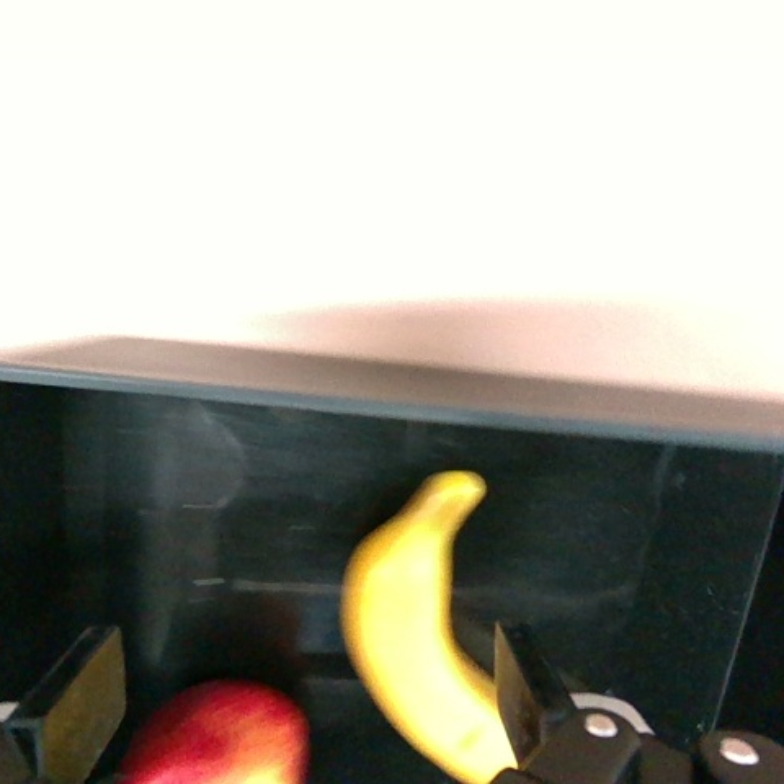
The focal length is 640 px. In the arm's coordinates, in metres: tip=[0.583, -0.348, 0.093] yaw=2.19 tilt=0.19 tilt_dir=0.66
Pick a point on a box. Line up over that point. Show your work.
Box: at (316, 441)
Spot straight below the gripper: (325, 482)
Error right in the image ≈ -0.003 m
Error up in the image ≈ 0.018 m
Image right, in the arm's axes = (cos(yaw), sin(yaw)) = (cos(2.19), sin(2.19)) = (-0.580, 0.814)
Image up, in the arm's axes = (-sin(yaw), cos(yaw)) = (-0.814, -0.580)
Move = error right × image right + error up × image up = -0.003 × (-0.580, 0.814) + 0.018 × (-0.814, -0.580) = (-0.013, -0.013) m
Target = tip + move = (0.583, -0.348) + (-0.013, -0.013) = (0.570, -0.361) m
Length of the move = √((-0.013)² + (-0.013)²) = 0.018 m
Already lined up (within 0.02 m)? 0.018 < 0.02, so yes
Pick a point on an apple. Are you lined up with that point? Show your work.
Apple: at (218, 735)
Spot straight below the gripper: (325, 482)
Error right in the image ≈ -0.045 m
Error up in the image ≈ -0.094 m
Image right, in the arm's axes = (cos(yaw), sin(yaw)) = (cos(2.19), sin(2.19)) = (-0.580, 0.814)
Image up, in the arm's axes = (-sin(yaw), cos(yaw)) = (-0.814, -0.580)
Move = error right × image right + error up × image up = -0.045 × (-0.580, 0.814) + (-0.094) × (-0.814, -0.580) = (0.103, 0.018) m
Target = tip + move = (0.583, -0.348) + (0.103, 0.018) = (0.686, -0.330) m
Length of the move = √(0.103² + 0.018²) = 0.105 m
Lined up (within 0.02 m)? 0.105 ≥ 0.02, so no
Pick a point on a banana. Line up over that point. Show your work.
Banana: at (414, 637)
Spot straight below the gripper: (325, 482)
Error right in the image ≈ 0.035 m
Error up in the image ≈ -0.059 m
Image right, in the arm's axes = (cos(yaw), sin(yaw)) = (cos(2.19), sin(2.19)) = (-0.580, 0.814)
Image up, in the arm's axes = (-sin(yaw), cos(yaw)) = (-0.814, -0.580)
Move = error right × image right + error up × image up = 0.035 × (-0.580, 0.814) + (-0.059) × (-0.814, -0.580) = (0.028, 0.063) m
Target = tip + move = (0.583, -0.348) + (0.028, 0.063) = (0.611, -0.285) m
Length of the move = √(0.028² + 0.063²) = 0.069 m
Already lined up (within 0.02 m)? 0.069 ≥ 0.02, so no
